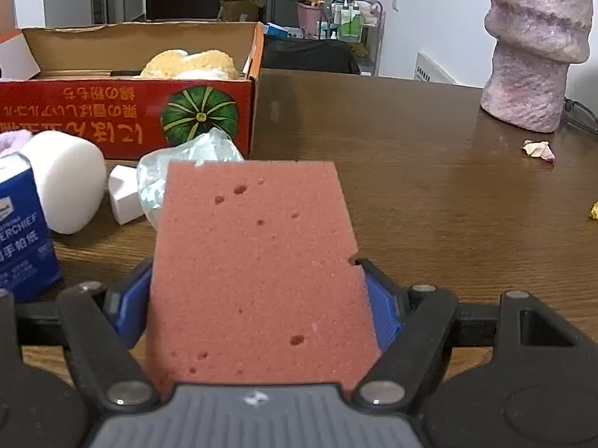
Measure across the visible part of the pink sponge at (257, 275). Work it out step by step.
Physical span ≈ 6.3 cm
Edge pixels: (152, 279), (364, 272)
Apparent span = √((364 - 152)² + (279 - 272)²) = 212 px
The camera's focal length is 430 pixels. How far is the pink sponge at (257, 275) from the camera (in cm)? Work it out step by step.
Distance = focal length · physical span / apparent span = 430 · 6.3 / 212 = 12.8 cm
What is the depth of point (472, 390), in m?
0.053
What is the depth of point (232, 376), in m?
0.098
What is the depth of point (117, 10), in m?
3.657
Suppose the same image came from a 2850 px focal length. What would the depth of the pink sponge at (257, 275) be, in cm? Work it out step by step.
Distance = focal length · physical span / apparent span = 2850 · 6.3 / 212 = 84.7 cm
